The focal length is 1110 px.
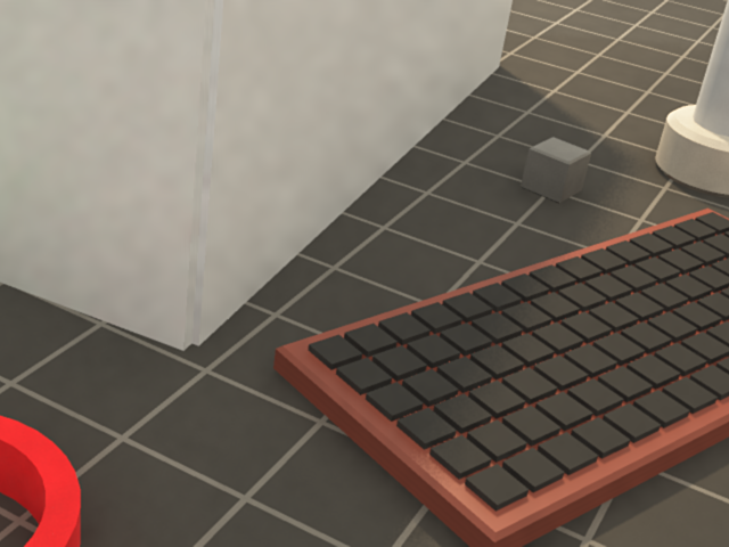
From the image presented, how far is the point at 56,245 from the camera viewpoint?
47.5 centimetres

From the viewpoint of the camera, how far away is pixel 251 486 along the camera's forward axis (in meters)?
0.404

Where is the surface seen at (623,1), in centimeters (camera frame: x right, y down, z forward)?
(24.4, -25.6, 105.8)

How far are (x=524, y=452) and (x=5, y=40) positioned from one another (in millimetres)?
259

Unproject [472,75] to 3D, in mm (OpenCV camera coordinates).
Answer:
(75, -138, 778)

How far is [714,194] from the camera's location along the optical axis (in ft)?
2.253

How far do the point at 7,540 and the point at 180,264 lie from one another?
13.4 centimetres

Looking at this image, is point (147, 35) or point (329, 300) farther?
point (329, 300)

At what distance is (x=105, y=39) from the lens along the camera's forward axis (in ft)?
1.378

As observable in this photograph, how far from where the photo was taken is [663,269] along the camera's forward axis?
0.559 meters

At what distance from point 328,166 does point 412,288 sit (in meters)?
0.076

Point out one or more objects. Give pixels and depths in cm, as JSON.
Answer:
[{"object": "cube", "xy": [555, 170], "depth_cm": 64.3}, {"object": "keyboard", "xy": [567, 374], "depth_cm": 46.6}]

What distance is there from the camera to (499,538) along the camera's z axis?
0.381m

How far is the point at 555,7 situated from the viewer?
101.1 centimetres

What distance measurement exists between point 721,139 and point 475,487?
365 millimetres

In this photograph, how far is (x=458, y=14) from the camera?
697 millimetres
